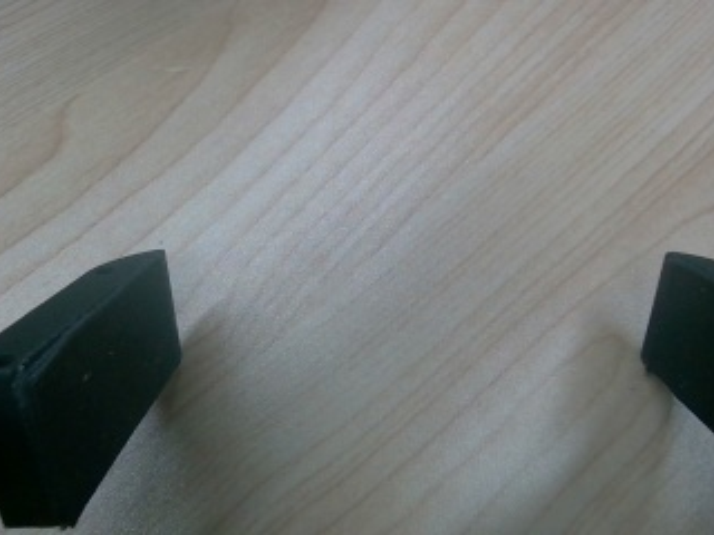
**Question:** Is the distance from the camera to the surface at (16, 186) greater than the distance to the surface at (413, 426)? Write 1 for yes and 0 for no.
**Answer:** 1

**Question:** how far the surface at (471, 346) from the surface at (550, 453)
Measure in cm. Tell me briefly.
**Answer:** approx 3.1 cm

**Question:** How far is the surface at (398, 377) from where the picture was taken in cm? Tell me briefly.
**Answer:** Roughly 12.1 cm from the viewpoint.

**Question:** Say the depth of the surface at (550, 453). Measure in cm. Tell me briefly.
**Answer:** Looks like 11.4 cm.

